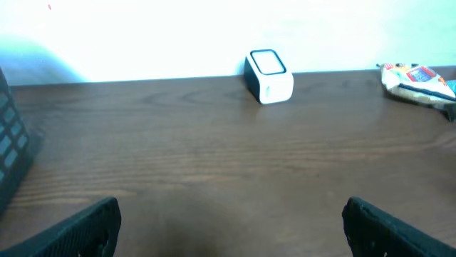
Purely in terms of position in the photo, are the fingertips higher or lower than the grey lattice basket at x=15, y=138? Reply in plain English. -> In the photo, the fingertips appear lower than the grey lattice basket at x=15, y=138.
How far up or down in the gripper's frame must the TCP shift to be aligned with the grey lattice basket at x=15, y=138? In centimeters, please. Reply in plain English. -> Move the gripper 7.9 centimeters down.
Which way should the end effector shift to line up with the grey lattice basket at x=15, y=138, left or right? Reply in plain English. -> Left, no doubt.
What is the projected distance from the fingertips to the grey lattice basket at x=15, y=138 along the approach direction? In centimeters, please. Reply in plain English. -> Approx. 20.7 centimeters.
